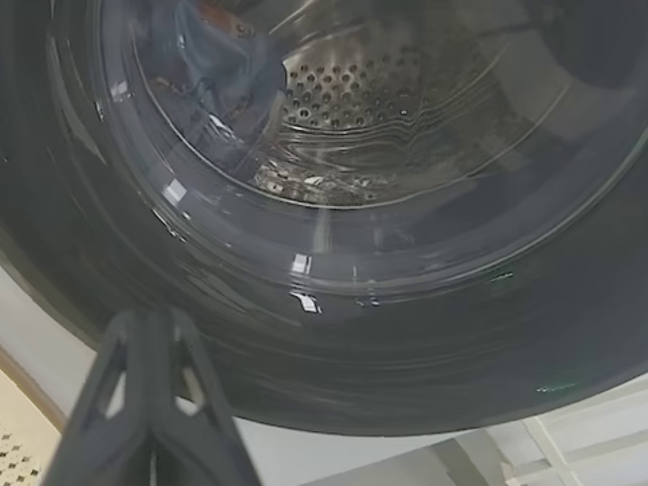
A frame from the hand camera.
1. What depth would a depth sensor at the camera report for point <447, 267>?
41.0 cm
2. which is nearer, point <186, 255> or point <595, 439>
point <186, 255>
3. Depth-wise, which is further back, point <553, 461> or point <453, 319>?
point <553, 461>
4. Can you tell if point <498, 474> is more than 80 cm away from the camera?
yep
